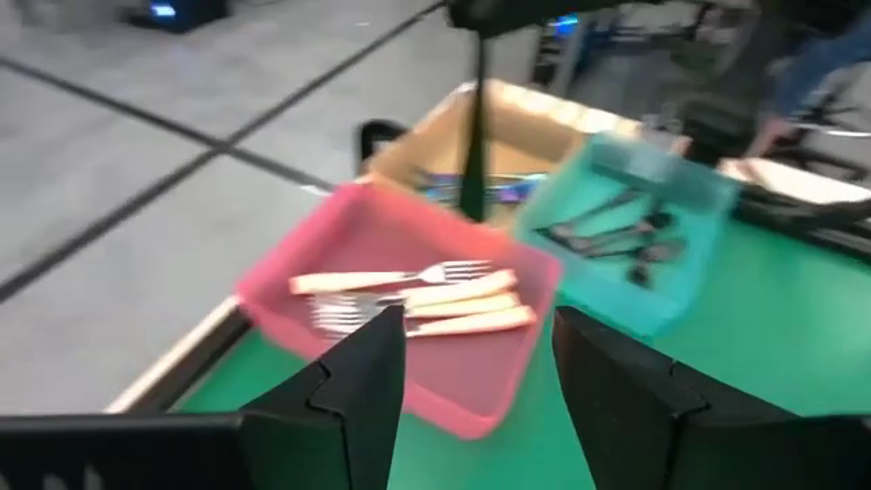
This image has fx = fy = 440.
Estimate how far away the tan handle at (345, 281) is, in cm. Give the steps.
Actual size ≈ 12.6 cm
Edges: (290, 285), (411, 278)
Apparent size = √((411 - 290)² + (285 - 278)²) = 121 px
Depth = focal length × actual size / apparent size = 440 × 12.6 / 121 = 45.8 cm
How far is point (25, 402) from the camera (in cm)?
120.8
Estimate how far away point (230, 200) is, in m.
1.795
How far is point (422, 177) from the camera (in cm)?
59.6
